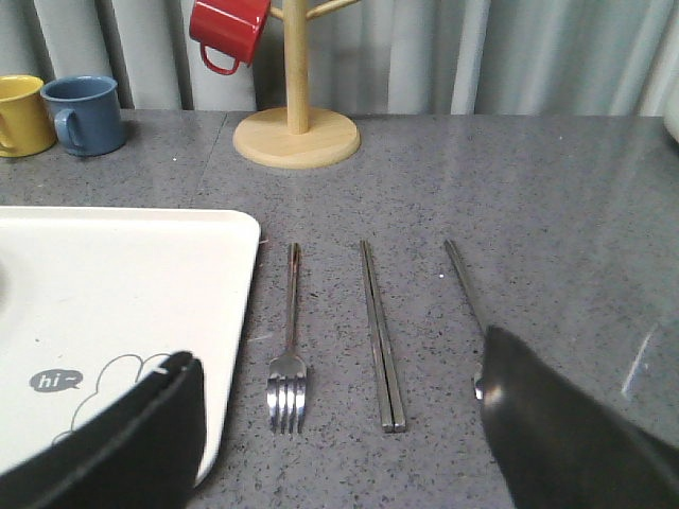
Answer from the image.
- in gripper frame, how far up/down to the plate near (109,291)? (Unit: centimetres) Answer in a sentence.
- Shift 10.5 centimeters down.
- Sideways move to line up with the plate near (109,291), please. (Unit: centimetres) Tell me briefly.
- For the plate: 17.8 centimeters to the left.
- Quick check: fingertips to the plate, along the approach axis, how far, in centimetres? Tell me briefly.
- Approx. 26.4 centimeters.
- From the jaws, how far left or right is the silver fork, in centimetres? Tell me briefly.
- Probably 3.5 centimeters to the left.
